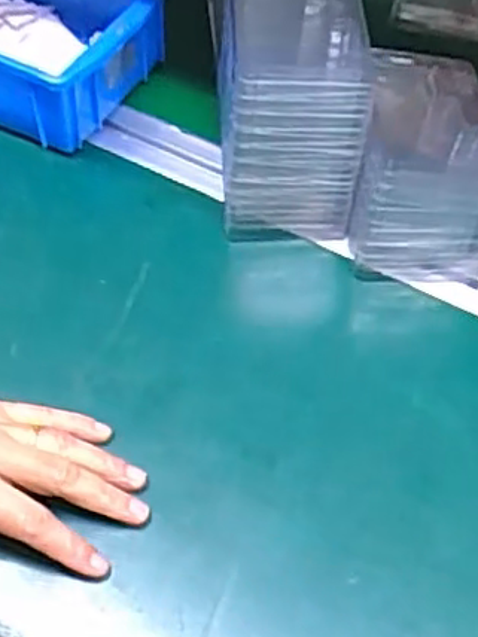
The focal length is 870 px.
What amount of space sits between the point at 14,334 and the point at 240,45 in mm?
207

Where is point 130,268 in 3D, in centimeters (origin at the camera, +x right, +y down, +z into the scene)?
(-6.6, -2.9, 53.2)

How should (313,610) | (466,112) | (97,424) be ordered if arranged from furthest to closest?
(466,112), (97,424), (313,610)

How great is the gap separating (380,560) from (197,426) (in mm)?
122

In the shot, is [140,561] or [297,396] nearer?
[140,561]

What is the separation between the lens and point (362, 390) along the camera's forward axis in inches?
19.21

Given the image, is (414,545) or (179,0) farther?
(179,0)

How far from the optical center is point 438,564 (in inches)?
16.79

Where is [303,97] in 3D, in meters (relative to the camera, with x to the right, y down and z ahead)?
(0.033, -0.112, 0.468)

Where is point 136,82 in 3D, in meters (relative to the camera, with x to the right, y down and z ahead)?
(-0.070, -0.157, 0.612)

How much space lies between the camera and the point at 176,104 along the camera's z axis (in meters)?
0.622

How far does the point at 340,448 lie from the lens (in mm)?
468

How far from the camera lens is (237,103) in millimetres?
475

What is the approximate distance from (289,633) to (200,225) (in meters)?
0.257

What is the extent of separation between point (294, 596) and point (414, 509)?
78 mm

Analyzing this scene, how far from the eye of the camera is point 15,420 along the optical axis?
17.71 inches

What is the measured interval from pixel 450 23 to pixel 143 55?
0.220 m

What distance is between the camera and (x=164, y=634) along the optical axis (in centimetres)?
41.7

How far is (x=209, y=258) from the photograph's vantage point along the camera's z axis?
53.9 centimetres

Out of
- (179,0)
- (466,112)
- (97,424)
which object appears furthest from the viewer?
(179,0)

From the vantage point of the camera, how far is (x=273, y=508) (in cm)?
44.7

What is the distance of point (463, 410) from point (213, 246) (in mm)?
180

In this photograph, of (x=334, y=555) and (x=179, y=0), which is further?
(x=179, y=0)
